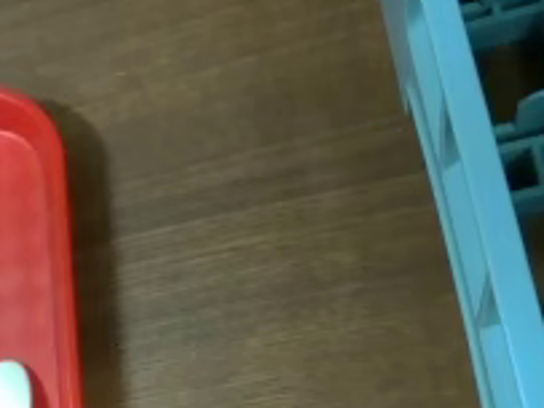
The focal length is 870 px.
Input: From where this photo was taken, how far away is point x=309, y=1 (centimeters)? A rough figure will do.
Output: ~38 cm
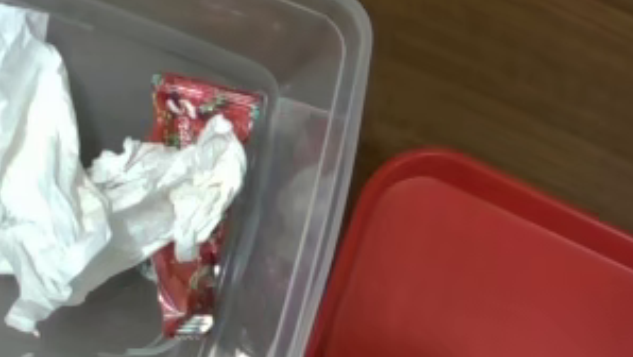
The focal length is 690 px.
Input: From where this photo was taken, how far away is point x=481, y=11 (centimeters)? A rough figure will do.
Output: ~44 cm
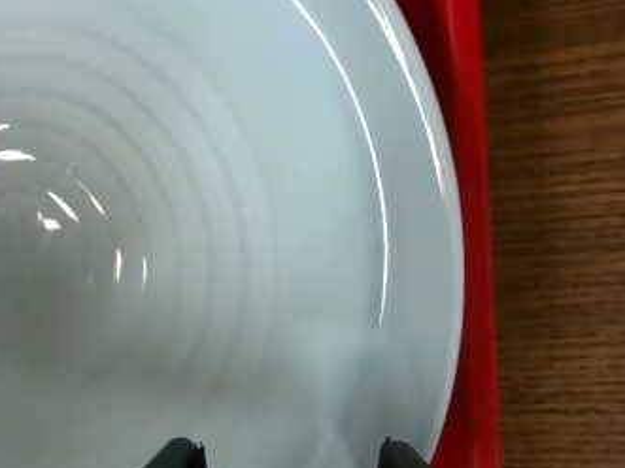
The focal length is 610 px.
Input: From where this photo was taken, how far away is point x=304, y=91 (centimeters)? A rough figure will do.
Output: ~12 cm
